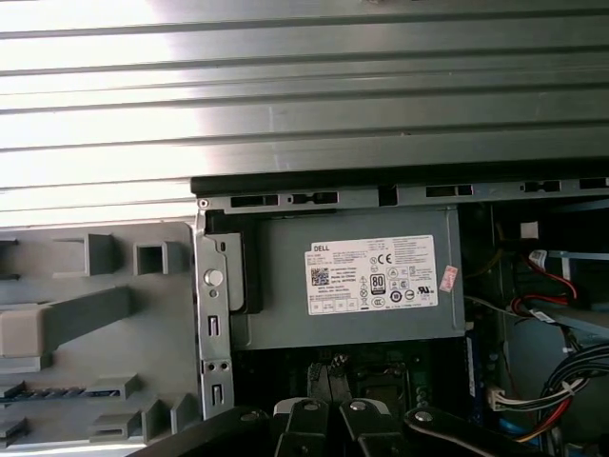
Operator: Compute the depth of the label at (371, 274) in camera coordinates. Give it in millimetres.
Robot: About 224 mm.
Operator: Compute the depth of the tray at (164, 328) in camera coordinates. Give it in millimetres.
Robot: About 371 mm.
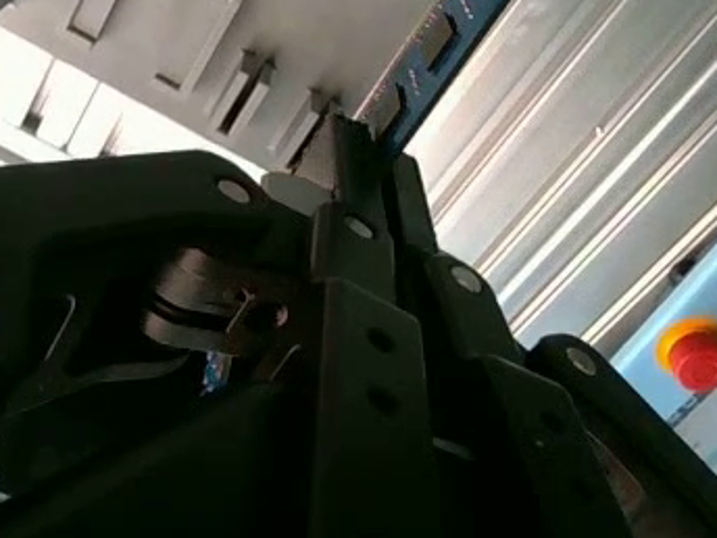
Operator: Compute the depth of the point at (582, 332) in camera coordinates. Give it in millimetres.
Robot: About 470 mm.
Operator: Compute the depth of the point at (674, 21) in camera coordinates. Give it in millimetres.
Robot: About 371 mm.
